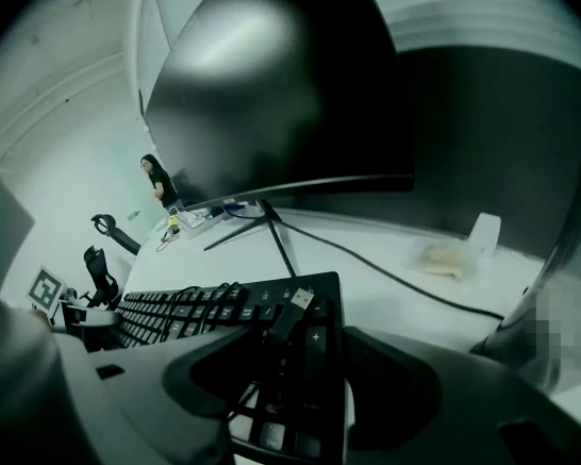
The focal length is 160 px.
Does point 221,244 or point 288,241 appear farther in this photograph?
point 221,244

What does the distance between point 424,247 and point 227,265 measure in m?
0.360

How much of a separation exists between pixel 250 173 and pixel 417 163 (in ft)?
0.780

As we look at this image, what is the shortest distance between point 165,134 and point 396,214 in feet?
1.834

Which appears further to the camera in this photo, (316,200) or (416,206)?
(316,200)

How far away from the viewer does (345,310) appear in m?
0.167

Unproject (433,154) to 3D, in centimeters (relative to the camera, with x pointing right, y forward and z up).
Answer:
(17.4, 14.8, 10.0)

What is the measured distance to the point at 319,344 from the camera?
0.091 meters

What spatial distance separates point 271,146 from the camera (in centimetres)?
19.4

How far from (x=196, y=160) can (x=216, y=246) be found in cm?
23.0

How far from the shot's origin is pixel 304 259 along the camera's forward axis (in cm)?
26.3

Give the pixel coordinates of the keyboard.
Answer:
(220, 301)

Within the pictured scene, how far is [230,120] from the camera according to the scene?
8.09 inches

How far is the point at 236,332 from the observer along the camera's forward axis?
85 millimetres

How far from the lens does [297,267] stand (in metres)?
0.252

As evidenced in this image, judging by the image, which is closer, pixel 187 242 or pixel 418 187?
pixel 418 187

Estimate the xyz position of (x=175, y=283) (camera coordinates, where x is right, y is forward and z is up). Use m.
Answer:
(-0.293, 0.345, -0.124)

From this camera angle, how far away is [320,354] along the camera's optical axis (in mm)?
87
